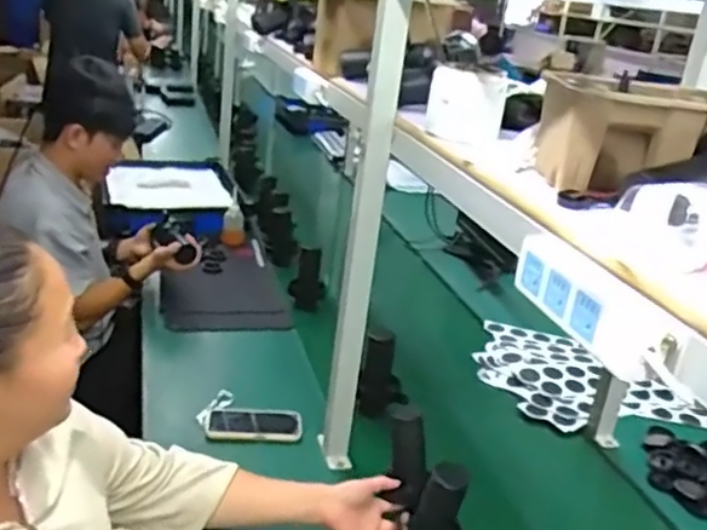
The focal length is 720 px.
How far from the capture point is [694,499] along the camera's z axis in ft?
4.179

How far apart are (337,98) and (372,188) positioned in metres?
0.395

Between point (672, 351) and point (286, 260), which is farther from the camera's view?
point (286, 260)

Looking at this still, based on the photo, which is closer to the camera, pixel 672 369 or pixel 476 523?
pixel 672 369

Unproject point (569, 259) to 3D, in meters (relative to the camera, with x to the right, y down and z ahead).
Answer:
(0.175, -0.004, 0.586)

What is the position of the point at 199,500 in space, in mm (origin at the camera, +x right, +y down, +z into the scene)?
(-218, 332, 1018)

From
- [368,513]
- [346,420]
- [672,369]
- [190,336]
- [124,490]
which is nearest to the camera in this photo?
[672,369]

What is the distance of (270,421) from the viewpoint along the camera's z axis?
52.18 inches

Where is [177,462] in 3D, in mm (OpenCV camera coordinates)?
(-251, 282, 1029)

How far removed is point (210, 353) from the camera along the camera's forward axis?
1565 mm

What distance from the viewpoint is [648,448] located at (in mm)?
1380

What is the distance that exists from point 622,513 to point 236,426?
2.461ft

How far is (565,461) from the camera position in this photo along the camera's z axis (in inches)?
57.00

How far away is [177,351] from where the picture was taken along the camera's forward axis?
1.524 m

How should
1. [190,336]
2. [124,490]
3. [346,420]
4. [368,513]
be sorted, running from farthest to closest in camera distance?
[190,336]
[346,420]
[368,513]
[124,490]

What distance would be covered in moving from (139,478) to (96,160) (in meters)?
0.941

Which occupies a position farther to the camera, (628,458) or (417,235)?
(417,235)

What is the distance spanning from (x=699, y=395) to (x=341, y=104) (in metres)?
1.035

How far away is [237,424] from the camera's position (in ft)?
4.382

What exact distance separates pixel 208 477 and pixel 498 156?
0.607 metres

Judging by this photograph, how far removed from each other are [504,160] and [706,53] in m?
0.539

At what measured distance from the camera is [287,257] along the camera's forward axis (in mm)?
2054

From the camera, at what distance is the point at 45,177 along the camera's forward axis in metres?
1.612
